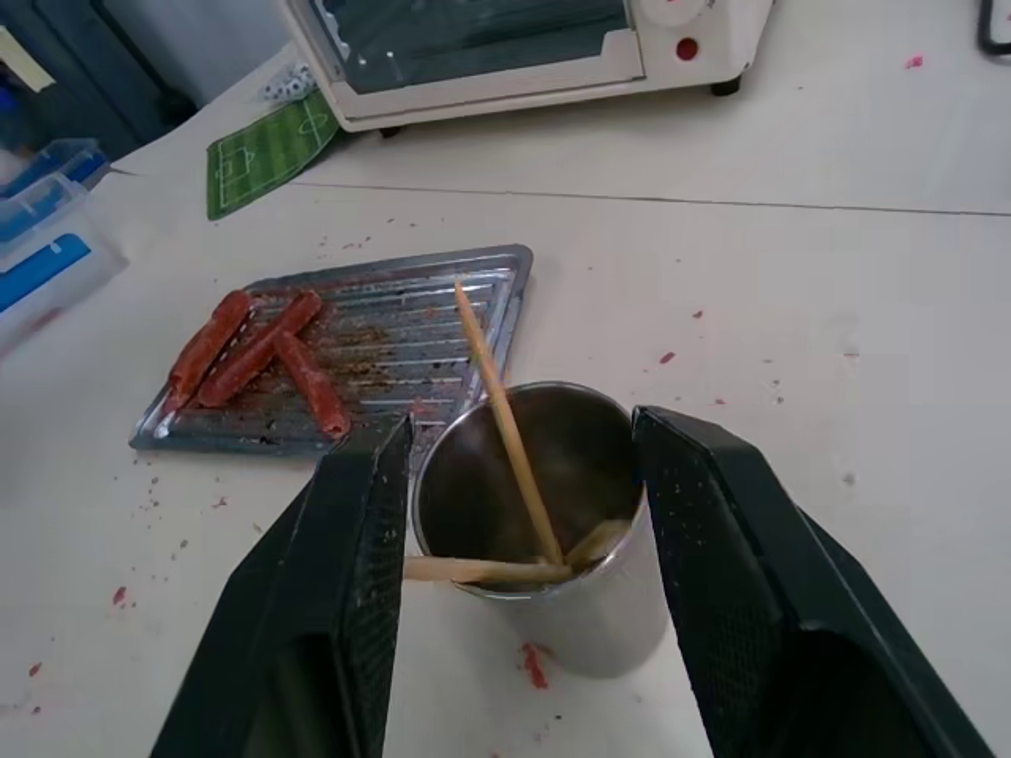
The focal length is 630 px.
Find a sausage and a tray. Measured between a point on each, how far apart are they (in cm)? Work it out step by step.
Sausage: at (240, 370), depth ≈ 35.7 cm
Tray: at (387, 338), depth ≈ 34.9 cm
Gap across the image ≈ 8.7 cm
Depth gap = 35.7 - 34.9 = 0.8 cm
Straight-line distance = √(gap across the image² + depth gap²) = √(8.7² + 0.8²) = 8.7 cm
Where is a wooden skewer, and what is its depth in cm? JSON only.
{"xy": [490, 375], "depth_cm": 18.9}
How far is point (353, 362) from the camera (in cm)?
34.5
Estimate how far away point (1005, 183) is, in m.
0.270
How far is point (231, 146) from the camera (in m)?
0.656
